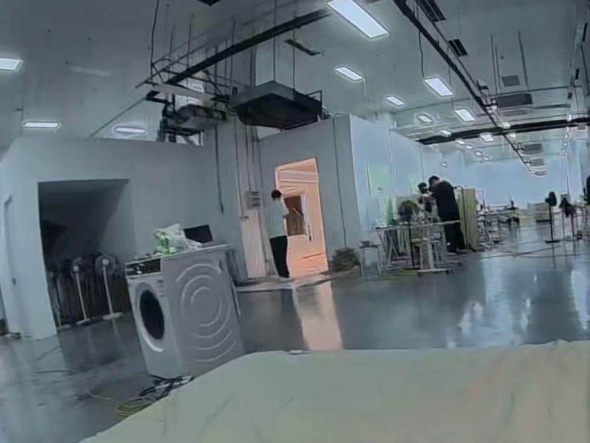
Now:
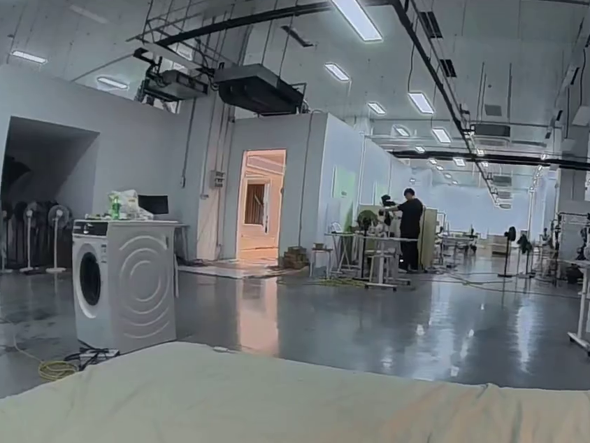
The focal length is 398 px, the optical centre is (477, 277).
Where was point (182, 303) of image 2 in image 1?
[245, 321]
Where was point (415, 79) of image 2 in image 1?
[428, 65]
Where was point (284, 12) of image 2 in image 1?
[284, 27]
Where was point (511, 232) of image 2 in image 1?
[551, 197]
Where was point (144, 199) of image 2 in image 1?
[188, 231]
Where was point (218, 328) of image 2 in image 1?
[283, 338]
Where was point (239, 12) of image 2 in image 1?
[240, 36]
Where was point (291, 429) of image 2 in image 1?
[381, 408]
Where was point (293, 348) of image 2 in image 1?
[360, 344]
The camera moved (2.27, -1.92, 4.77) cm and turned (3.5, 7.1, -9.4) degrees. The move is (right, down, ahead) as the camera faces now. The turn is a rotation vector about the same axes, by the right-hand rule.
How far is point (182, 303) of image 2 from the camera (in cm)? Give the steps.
Same point in image 1: (245, 321)
Lens distortion: too large to triangulate
Depth by eye ≈ 365.2 cm
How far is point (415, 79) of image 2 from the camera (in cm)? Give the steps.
Same point in image 1: (428, 65)
Lens distortion: too large to triangulate
Depth by eye ≈ 713.1 cm
